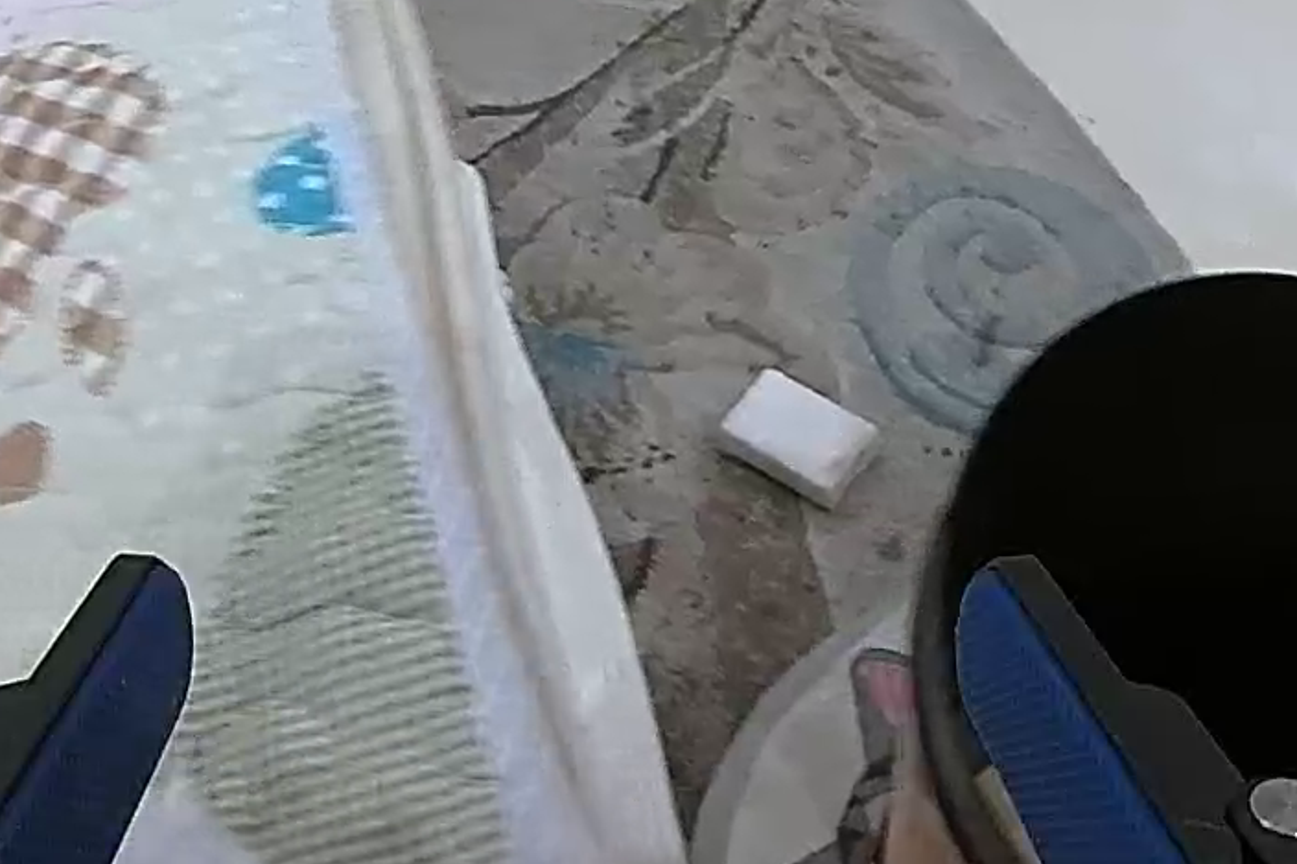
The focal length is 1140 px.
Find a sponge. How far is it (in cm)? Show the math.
Position in the image: (787, 433)
Edge pixels: (737, 403), (858, 470)
Size in the image = √((858 - 737)² + (470 - 403)²) = 138 px
Real size ≈ 9.1 cm
Depth = focal length × real size / size in the image = 1140 × 9.1 / 138 = 75.2 cm
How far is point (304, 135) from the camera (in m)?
0.26
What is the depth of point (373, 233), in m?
0.24
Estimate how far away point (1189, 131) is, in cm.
85.0
